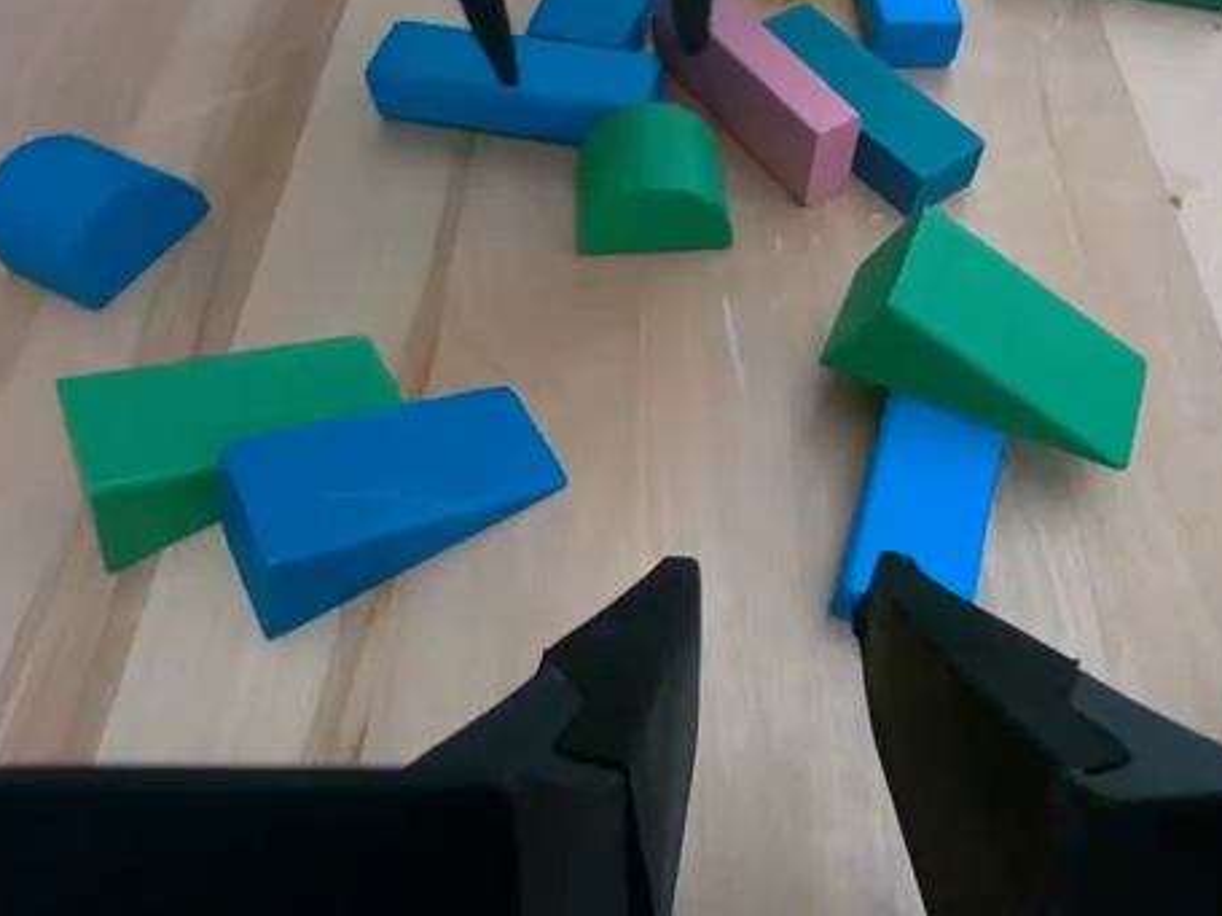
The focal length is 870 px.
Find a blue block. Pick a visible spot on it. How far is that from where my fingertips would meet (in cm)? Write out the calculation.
Where the fingertips would meet: at (790, 588), depth ≈ 10.9 cm
Blue block: at (89, 213), depth ≈ 19.1 cm
Forward = object depth − fingertip depth = 19.1 − 10.9 = 8.2 cm
Right of the fingertips ≈ -14.8 cm
Down from the fingertips ≈ -6.9 cm
Total distance = √(forward² + right² + down²) = √(8.2² + (-14.8)² + (-6.9)²) = 18.3 cm
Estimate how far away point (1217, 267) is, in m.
0.22
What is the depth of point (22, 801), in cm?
3.4
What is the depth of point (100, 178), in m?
0.20
